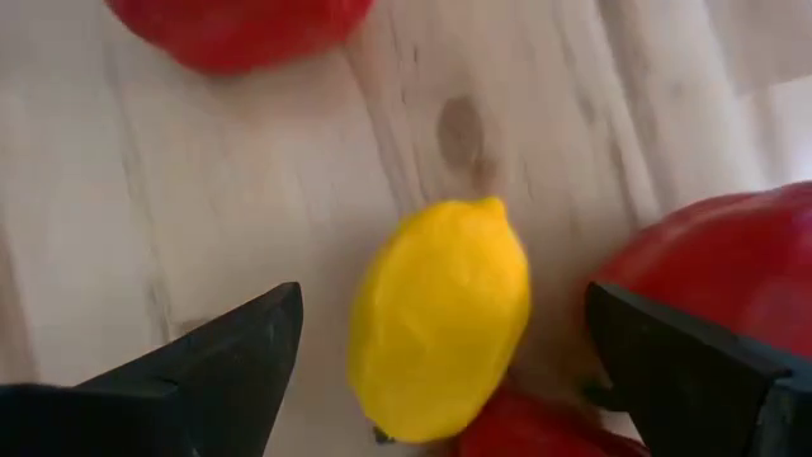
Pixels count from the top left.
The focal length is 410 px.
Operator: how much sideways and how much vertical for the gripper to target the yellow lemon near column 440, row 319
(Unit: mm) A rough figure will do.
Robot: Left: 3 millimeters, then down: 2 millimeters.
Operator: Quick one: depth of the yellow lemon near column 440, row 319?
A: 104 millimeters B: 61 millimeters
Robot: A: 104 millimeters
